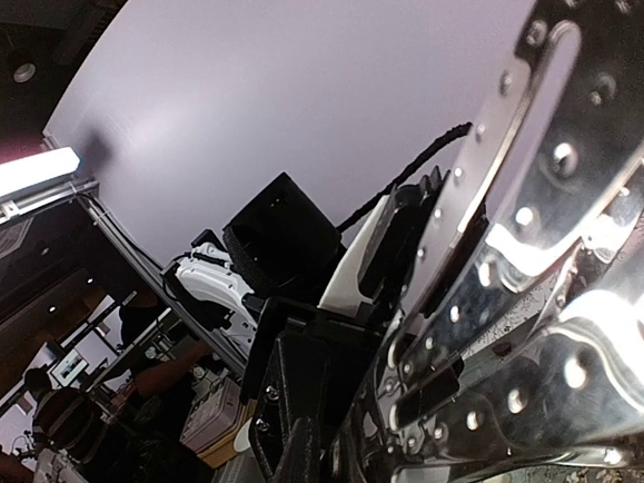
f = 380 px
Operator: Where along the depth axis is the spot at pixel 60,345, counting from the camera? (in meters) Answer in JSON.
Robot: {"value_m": 3.127}
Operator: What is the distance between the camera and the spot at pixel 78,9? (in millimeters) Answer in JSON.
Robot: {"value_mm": 1913}
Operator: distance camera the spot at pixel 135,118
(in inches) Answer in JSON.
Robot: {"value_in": 26.6}
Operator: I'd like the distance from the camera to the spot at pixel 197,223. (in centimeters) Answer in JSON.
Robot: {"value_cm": 73.5}
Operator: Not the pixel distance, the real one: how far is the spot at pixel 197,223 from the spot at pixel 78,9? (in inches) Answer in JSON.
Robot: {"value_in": 95.8}
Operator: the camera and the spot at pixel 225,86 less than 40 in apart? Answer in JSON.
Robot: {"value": true}
